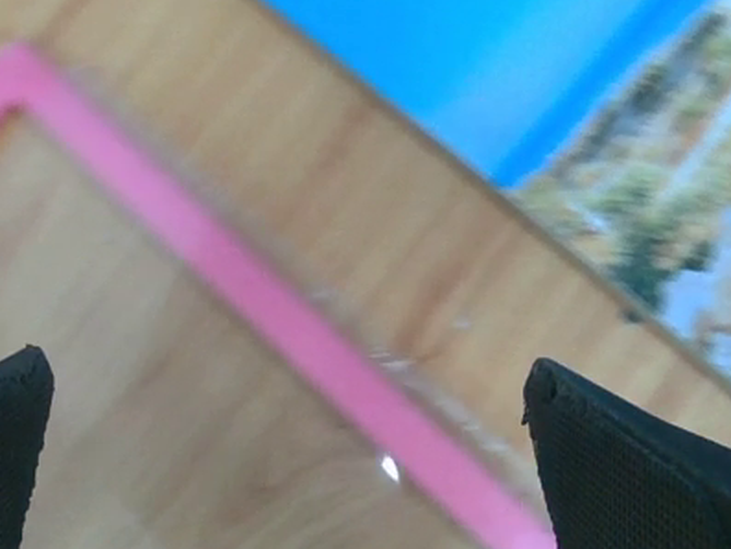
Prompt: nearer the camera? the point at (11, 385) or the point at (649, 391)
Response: the point at (11, 385)

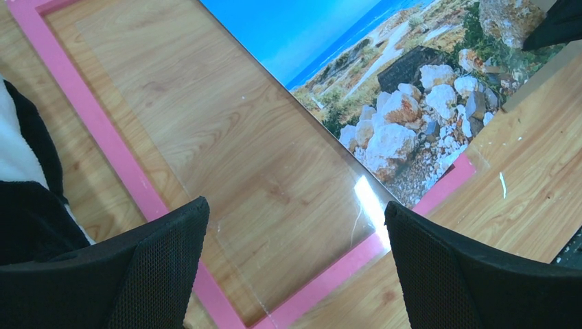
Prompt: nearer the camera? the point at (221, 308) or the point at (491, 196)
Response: the point at (221, 308)

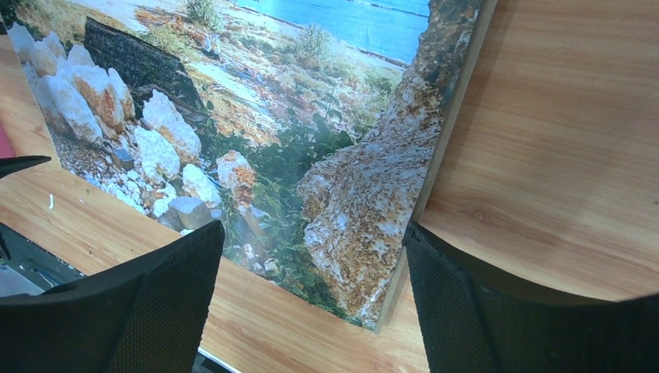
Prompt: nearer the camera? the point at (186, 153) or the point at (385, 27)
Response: the point at (385, 27)

